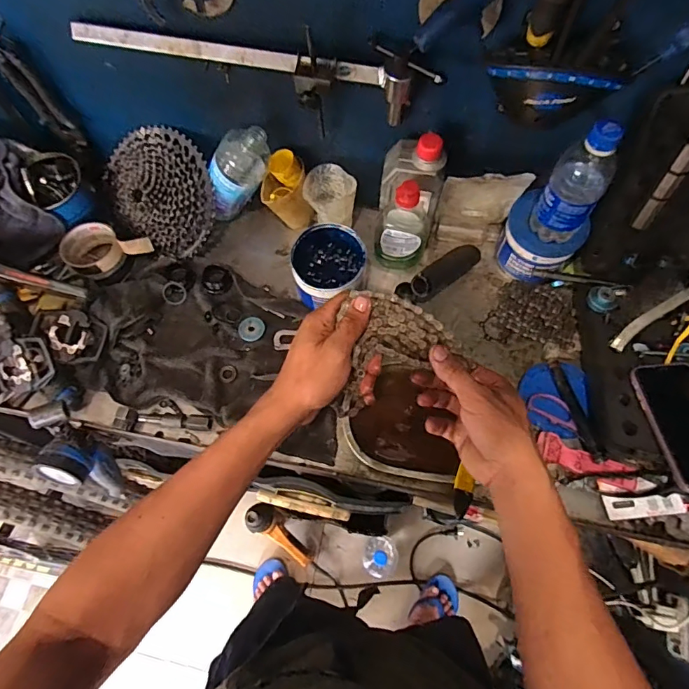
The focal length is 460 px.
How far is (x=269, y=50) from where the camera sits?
0.54 m

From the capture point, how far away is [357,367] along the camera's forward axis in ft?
1.48

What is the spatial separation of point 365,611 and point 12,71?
135.3 centimetres

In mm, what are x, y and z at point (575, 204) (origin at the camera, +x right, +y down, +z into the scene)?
(272, -164, 544)

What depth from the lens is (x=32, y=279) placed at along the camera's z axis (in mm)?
641

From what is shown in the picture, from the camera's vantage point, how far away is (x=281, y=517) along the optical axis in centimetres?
124.9

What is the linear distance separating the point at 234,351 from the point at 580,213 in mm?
475

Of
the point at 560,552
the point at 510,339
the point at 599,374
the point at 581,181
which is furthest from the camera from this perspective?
the point at 510,339

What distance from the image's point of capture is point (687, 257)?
2.099 ft

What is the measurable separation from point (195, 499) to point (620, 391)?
0.51 meters

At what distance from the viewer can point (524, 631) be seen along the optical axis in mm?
369

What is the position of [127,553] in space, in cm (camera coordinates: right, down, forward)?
(-16.5, 15.9, 35.2)

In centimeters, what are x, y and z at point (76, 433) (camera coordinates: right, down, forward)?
(-34.2, 11.4, 59.1)

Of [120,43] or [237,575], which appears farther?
[237,575]

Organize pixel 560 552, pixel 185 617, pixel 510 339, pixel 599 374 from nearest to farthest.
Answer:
pixel 560 552 < pixel 599 374 < pixel 510 339 < pixel 185 617

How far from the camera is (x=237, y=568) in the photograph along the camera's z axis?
1291mm

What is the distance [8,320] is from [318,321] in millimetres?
442

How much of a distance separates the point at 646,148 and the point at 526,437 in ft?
1.21

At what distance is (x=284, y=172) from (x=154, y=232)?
0.22 m

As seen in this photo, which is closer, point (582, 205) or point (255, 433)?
point (255, 433)

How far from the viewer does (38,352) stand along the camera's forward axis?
615mm

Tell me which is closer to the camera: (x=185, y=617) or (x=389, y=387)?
(x=389, y=387)

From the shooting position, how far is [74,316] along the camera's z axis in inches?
25.60
